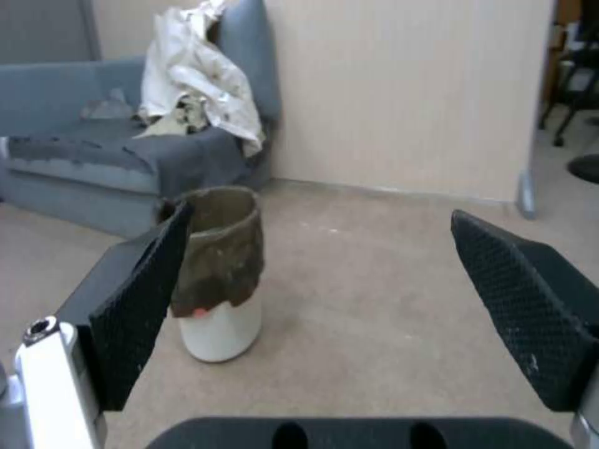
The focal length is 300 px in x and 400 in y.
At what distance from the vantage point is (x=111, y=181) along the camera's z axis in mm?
1118

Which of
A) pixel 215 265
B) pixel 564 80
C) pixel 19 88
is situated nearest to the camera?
pixel 215 265

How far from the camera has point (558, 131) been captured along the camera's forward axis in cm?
178.3

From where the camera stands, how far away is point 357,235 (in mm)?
1094

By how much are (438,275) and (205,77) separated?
1.113 metres

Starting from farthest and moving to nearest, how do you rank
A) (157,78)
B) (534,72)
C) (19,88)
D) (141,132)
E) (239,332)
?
(19,88)
(157,78)
(141,132)
(534,72)
(239,332)

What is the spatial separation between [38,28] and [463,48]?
87.74 inches

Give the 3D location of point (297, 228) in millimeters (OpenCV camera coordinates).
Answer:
(-5, 6, 1173)

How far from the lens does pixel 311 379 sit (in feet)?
1.993

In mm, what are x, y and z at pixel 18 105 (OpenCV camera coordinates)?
(-1479, -479, 1600)

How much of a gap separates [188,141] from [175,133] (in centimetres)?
12.2

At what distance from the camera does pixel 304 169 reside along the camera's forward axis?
157.4 cm

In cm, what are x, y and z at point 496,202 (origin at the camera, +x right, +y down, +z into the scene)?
(79.3, -7.1, 121.4)

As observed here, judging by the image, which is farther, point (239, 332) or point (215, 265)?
point (239, 332)

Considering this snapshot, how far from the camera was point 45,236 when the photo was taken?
1.265 m

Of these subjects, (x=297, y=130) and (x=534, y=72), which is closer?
(x=534, y=72)

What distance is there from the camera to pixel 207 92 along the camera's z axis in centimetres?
129.1

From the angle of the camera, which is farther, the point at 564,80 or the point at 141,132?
the point at 564,80

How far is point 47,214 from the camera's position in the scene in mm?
1461

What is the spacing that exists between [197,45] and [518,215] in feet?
4.587

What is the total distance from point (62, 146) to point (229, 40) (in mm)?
768

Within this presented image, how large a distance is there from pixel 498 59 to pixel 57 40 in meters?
2.331

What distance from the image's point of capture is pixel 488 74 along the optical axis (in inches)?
44.98
